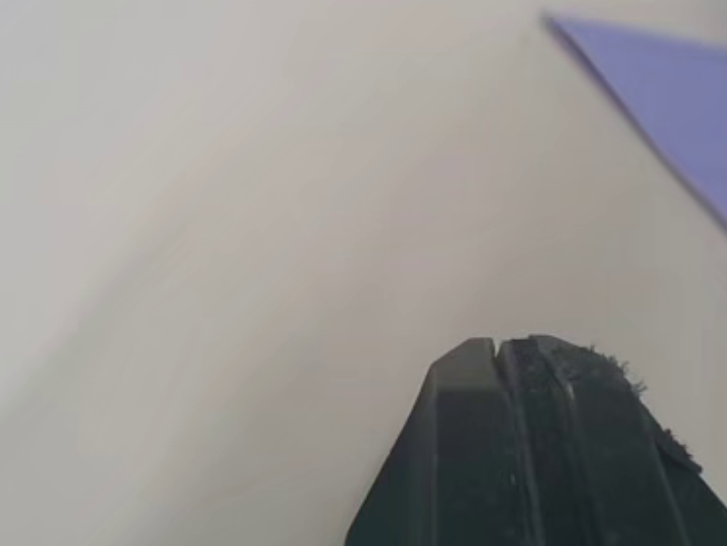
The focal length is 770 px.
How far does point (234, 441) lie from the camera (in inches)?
4.26

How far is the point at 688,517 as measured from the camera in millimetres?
59

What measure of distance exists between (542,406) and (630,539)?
0.016m

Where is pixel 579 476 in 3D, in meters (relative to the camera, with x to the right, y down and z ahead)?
(0.018, 0.017, 0.061)

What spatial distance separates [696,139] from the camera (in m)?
0.133

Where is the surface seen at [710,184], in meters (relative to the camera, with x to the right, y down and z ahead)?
(0.060, -0.015, 0.127)

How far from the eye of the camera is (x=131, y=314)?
0.408ft

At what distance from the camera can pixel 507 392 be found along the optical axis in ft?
0.232

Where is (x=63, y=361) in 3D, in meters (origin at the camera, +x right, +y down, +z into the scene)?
(-0.045, 0.014, 0.121)

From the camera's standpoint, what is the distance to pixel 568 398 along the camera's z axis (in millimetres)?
68

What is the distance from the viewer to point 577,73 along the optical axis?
14.7 centimetres

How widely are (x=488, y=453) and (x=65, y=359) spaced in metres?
0.080

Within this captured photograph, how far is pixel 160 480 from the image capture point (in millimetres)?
107

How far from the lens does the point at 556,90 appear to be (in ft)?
0.475
